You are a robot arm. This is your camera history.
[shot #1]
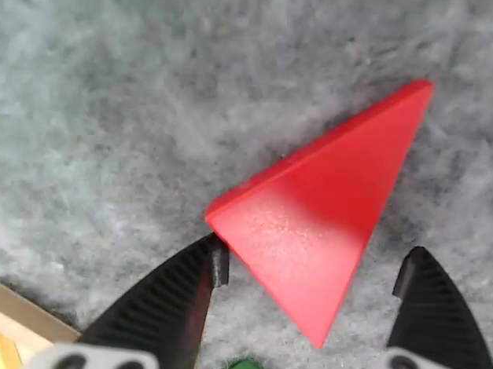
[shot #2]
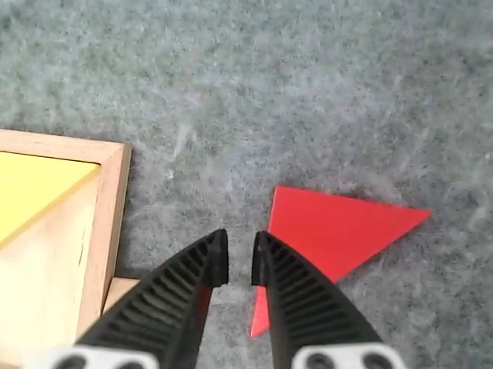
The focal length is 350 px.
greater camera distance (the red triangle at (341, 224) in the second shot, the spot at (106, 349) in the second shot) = red triangle at (341, 224) in the second shot
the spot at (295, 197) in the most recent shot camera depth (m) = 0.16
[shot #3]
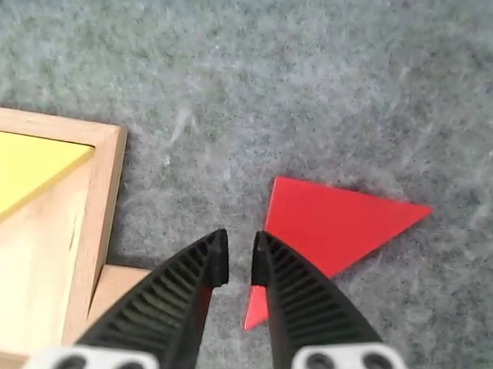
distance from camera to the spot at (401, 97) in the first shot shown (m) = 0.09
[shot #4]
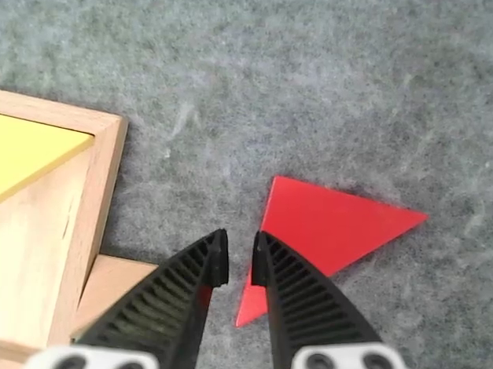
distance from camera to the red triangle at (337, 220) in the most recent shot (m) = 0.15
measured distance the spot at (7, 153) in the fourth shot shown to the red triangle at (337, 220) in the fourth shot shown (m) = 0.15
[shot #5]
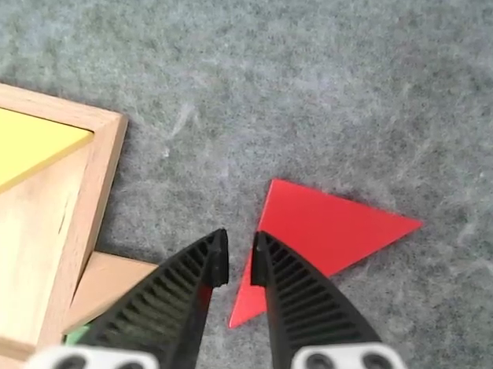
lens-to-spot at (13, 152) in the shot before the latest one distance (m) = 0.16
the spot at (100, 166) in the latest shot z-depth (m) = 0.16
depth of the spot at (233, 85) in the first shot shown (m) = 0.09
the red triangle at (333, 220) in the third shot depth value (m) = 0.15
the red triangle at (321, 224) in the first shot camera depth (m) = 0.10
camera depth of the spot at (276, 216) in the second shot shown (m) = 0.16
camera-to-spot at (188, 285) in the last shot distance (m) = 0.10
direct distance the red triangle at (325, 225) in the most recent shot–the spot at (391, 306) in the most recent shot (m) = 0.05
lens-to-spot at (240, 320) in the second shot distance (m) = 0.16
